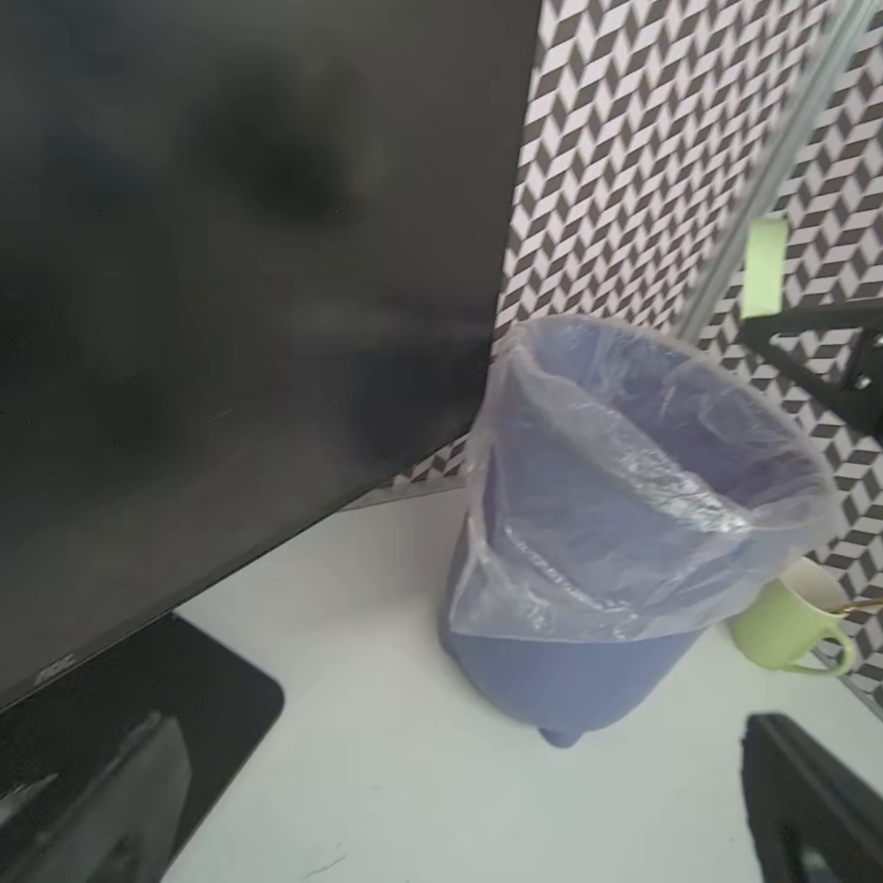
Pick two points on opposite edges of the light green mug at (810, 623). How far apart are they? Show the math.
Actual size ≈ 10.8 cm
Endpoints: (766, 668), (842, 592)
Apparent size = √((842 - 766)² + (668 - 592)²) = 107 px
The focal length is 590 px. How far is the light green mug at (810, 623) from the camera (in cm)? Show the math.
Distance from the camera = focal length · actual size / apparent size = 590 · 10.8 / 107 = 59.6 cm
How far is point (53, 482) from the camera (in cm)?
21.8
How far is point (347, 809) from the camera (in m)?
0.402
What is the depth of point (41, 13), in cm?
16.8
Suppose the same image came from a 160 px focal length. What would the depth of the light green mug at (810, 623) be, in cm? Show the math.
Distance from the camera = focal length · actual size / apparent size = 160 · 10.8 / 107 = 16.1 cm
